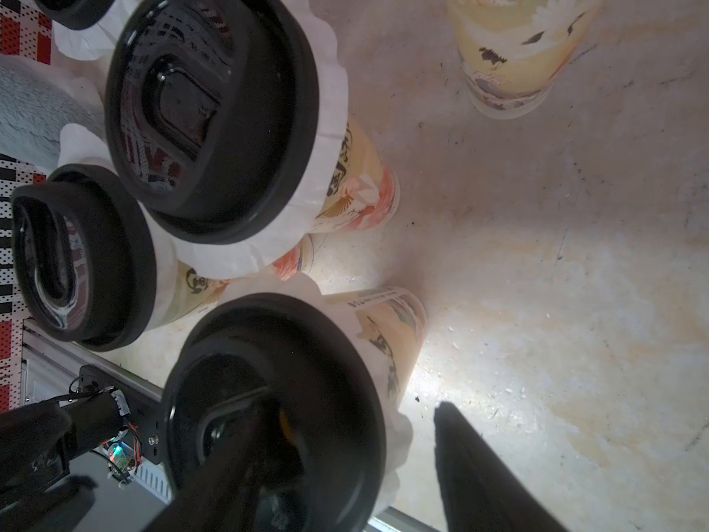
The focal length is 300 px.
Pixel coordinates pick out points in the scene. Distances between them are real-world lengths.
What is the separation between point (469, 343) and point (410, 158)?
0.15m

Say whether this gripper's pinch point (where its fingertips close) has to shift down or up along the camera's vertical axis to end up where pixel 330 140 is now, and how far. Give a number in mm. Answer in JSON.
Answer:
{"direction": "up", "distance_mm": 89}

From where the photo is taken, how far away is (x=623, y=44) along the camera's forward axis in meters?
0.20

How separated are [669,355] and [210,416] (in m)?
0.28

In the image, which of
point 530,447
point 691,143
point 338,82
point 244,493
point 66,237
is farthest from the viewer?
point 530,447

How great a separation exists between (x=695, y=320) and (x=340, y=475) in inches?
9.76

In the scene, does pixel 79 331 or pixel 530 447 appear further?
pixel 530 447

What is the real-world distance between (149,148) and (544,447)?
0.30 m

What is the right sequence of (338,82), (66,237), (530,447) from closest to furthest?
1. (338,82)
2. (66,237)
3. (530,447)

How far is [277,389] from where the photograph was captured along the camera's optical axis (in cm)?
8.7

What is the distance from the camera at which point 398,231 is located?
0.874ft

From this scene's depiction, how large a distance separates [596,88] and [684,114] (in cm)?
5.2

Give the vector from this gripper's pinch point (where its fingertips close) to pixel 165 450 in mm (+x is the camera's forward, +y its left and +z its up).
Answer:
(12, 67, -13)

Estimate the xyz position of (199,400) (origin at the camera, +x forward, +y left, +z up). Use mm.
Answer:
(108, 57, -46)

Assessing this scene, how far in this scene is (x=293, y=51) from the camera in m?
0.09

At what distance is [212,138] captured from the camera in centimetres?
8.7

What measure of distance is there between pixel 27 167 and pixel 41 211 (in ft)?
1.96

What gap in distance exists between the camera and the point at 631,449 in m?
0.21

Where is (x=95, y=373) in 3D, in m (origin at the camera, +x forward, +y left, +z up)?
(0.443, 0.391, -0.151)

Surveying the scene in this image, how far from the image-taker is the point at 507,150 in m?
0.23

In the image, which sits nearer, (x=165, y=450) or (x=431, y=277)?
(x=165, y=450)

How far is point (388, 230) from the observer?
270 mm

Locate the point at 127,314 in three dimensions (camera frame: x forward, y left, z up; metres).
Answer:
(0.144, 0.111, -0.022)

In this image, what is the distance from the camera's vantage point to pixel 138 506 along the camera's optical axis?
16.61 inches

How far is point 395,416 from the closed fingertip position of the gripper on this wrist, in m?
0.02

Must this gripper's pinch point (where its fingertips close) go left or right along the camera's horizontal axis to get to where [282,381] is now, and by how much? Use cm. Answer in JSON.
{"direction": "left", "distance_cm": 2.0}
